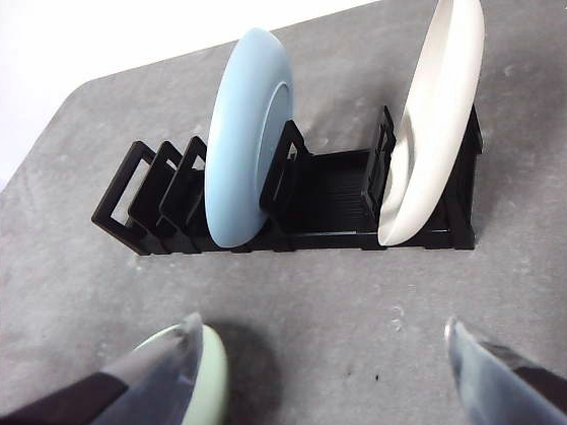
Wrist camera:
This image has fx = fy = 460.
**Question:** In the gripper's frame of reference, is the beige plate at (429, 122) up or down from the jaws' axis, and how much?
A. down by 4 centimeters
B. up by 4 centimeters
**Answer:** B

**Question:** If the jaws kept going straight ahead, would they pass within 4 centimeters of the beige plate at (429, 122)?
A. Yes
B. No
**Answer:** B

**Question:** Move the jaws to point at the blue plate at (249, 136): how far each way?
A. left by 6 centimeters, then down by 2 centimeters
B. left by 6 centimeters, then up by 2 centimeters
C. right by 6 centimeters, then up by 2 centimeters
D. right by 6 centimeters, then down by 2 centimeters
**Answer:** B

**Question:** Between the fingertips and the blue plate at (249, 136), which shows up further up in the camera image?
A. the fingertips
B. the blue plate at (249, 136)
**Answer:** B

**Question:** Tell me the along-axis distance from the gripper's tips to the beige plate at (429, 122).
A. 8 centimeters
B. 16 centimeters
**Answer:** B

